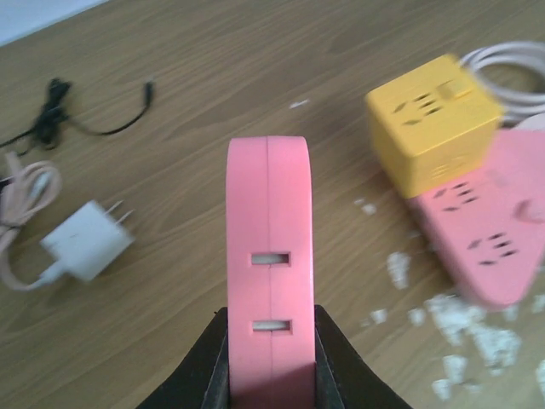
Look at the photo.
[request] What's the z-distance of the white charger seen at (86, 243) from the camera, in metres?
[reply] 0.232
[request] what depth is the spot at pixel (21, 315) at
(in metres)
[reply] 0.236
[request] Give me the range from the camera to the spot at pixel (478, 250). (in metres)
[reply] 0.215
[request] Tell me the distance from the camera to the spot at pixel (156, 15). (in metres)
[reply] 0.378
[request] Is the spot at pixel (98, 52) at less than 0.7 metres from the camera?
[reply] yes
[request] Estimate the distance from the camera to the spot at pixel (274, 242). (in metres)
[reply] 0.062
